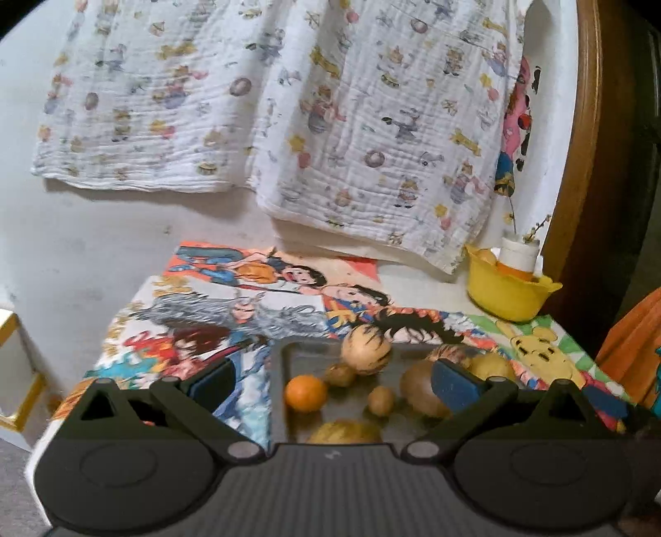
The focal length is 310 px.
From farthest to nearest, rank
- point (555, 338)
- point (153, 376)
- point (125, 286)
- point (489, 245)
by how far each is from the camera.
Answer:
point (489, 245) → point (125, 286) → point (555, 338) → point (153, 376)

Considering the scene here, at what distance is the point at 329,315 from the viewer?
412 millimetres

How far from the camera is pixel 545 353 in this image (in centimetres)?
44.2

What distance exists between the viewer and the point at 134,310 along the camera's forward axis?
0.954 ft

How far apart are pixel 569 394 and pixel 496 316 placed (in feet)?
1.79

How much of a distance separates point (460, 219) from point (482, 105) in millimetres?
243

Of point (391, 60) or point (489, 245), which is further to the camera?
point (489, 245)

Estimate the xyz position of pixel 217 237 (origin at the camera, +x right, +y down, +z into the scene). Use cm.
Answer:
(-21.7, -9.1, 54.1)

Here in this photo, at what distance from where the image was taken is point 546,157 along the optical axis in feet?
1.85

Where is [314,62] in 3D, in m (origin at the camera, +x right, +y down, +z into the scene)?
(-0.030, -0.349, 0.385)

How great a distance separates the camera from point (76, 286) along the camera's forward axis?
0.51 metres

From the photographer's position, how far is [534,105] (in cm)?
50.5

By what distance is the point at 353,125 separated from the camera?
472 millimetres

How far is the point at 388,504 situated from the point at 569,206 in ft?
2.39

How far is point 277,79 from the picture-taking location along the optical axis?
400mm

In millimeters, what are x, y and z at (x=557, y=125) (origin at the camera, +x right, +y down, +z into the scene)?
(547, -394, 520)

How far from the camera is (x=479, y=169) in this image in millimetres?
522

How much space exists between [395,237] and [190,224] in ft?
1.28

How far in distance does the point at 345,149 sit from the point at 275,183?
0.452 feet

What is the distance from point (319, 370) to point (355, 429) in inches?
5.23

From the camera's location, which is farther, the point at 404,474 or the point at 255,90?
the point at 255,90

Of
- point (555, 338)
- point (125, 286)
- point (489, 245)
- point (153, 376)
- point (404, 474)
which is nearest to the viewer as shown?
point (404, 474)

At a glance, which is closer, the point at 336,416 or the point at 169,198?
the point at 336,416
